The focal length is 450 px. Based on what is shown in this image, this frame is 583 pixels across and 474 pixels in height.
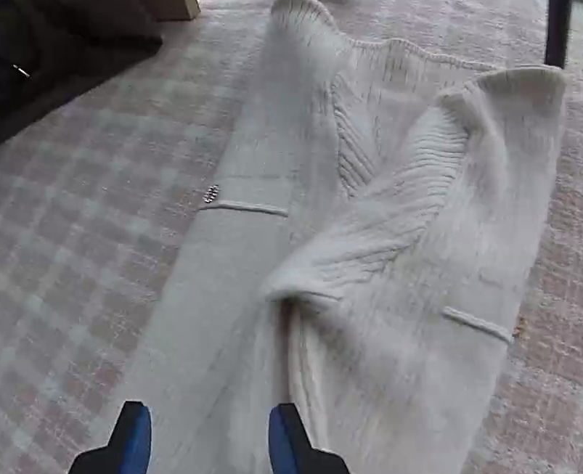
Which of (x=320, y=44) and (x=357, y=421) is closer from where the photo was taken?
(x=357, y=421)

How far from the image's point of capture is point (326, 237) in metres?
0.20

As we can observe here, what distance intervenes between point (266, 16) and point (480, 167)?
23.5 centimetres

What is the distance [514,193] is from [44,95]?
402mm

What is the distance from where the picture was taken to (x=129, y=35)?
14.08 inches

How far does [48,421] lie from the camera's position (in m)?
0.22

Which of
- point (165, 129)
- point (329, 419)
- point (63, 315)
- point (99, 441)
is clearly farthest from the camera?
point (165, 129)

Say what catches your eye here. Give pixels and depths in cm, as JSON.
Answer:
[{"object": "collar", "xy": [411, 176], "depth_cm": 22.2}]

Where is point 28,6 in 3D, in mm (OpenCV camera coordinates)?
(-232, -230, 331)

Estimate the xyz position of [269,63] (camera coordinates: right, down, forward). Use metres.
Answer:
(-0.011, -0.118, 0.289)

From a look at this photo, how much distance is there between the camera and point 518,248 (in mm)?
212

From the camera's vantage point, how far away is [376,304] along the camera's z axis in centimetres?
18.9

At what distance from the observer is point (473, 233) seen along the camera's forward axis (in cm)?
20.9

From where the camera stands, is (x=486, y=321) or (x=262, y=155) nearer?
(x=486, y=321)

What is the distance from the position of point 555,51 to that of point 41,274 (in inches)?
15.83

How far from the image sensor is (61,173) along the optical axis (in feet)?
1.05

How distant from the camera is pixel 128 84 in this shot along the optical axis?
35.4 centimetres

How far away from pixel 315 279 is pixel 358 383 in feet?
0.15
